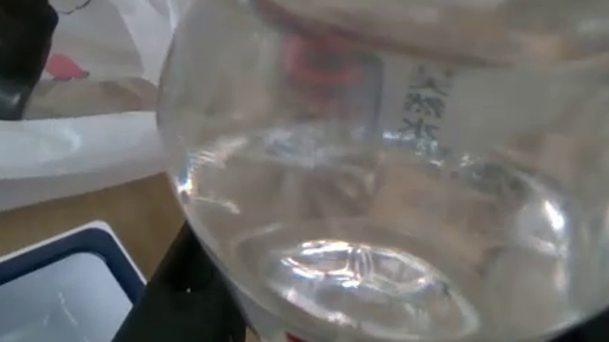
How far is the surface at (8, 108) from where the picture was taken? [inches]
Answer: That's 11.2 inches.
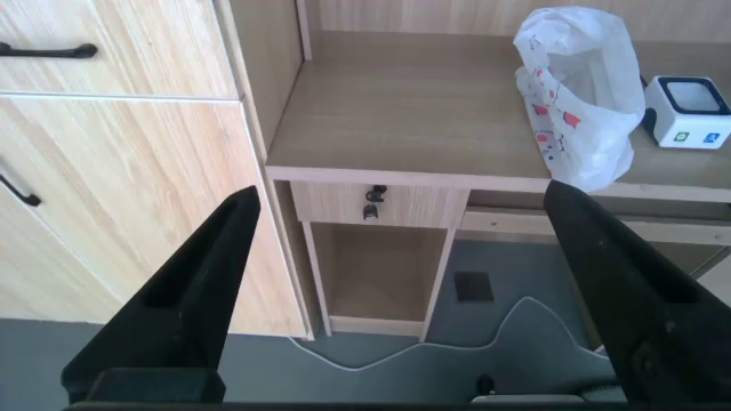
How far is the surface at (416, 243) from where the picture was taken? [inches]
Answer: That's 41.2 inches.
